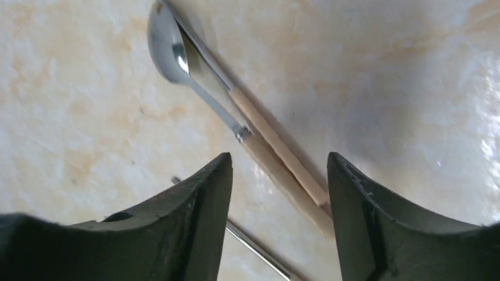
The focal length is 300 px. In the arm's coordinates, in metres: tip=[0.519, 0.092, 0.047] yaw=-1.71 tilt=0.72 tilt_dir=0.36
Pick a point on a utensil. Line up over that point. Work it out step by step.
Utensil: at (308, 183)
Going straight down, the gripper lands at: (294, 144)
Error right in the image ≈ 0.009 m
Error up in the image ≈ -0.021 m
Image right, in the arm's axes = (cos(yaw), sin(yaw)) = (cos(-1.71), sin(-1.71)) = (-0.139, -0.990)
Image up, in the arm's axes = (-sin(yaw), cos(yaw)) = (0.990, -0.139)
Move = error right * image right + error up * image up = 0.009 * (-0.139, -0.990) + (-0.021) * (0.990, -0.139) = (-0.022, -0.006) m
Target = tip + move = (0.519, 0.092) + (-0.022, -0.006) = (0.497, 0.086) m
Length of the move = sqrt((-0.022)^2 + (-0.006)^2) = 0.023 m
Lined up before moving (within 0.02 m)? 0.023 >= 0.02, so no
